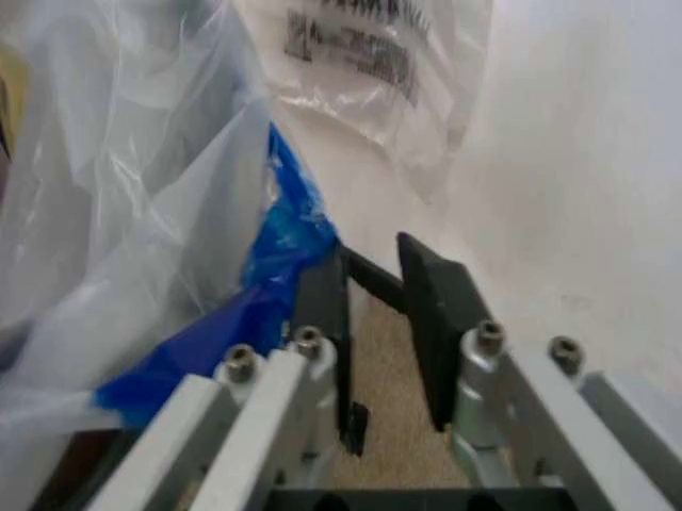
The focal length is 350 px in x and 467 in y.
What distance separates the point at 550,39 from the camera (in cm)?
32.2

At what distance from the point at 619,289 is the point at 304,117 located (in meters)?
0.421

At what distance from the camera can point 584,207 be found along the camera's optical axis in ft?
1.238

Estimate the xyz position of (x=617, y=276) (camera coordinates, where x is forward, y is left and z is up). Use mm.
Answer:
(395, -323, -17)

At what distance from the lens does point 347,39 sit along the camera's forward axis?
397mm

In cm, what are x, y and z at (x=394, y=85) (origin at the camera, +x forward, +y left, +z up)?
(39.7, -6.6, 14.7)

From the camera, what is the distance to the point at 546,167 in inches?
14.83

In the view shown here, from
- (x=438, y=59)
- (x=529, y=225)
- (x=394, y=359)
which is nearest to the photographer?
(x=438, y=59)

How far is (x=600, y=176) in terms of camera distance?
13.99 inches

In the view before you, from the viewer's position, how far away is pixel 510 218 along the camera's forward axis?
42.4 cm

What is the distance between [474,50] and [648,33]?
0.140 metres

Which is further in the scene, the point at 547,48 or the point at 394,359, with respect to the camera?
the point at 394,359

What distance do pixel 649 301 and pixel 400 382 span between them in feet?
1.031

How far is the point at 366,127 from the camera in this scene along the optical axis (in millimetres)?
436

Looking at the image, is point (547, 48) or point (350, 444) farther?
point (350, 444)

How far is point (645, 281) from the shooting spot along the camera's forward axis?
38.5 cm

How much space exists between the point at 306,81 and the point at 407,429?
0.384 m

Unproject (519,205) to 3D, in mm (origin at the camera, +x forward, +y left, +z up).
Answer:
(412, -217, 46)

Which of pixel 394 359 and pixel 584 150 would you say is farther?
pixel 394 359

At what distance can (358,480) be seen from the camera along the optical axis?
0.448 meters

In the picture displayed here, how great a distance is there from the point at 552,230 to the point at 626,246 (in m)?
0.071

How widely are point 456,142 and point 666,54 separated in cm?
18.4

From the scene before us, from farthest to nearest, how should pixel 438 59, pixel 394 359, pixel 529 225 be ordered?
pixel 394 359
pixel 529 225
pixel 438 59
